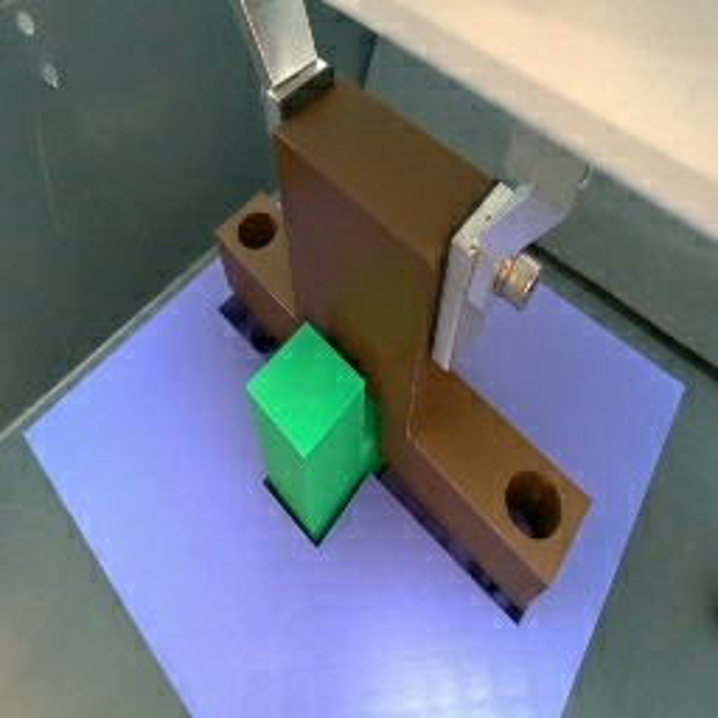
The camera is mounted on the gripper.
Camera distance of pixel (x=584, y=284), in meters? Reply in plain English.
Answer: Pixel (x=584, y=284) appears at a camera distance of 0.322 m.
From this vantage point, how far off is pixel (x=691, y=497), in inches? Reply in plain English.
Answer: The distance from the camera to pixel (x=691, y=497) is 9.8 in.
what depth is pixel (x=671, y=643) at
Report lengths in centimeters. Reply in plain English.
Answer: The range from the camera to pixel (x=671, y=643) is 21.6 cm.
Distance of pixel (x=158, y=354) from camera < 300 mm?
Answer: Yes
